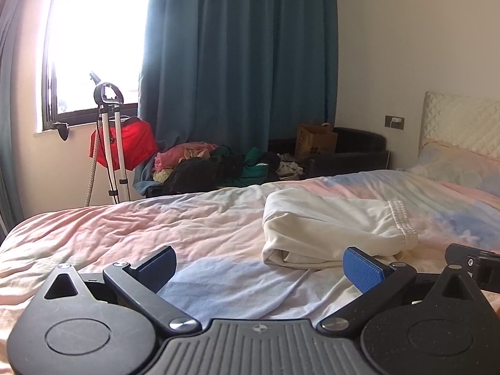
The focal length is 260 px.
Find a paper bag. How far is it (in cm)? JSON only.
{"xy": [314, 138], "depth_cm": 183.3}
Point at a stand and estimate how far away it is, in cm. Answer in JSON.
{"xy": [119, 142], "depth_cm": 126.5}
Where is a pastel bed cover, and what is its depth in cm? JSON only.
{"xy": [154, 232], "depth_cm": 61.3}
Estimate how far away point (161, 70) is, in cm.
149.9
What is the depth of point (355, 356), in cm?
4.8
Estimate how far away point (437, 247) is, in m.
0.561
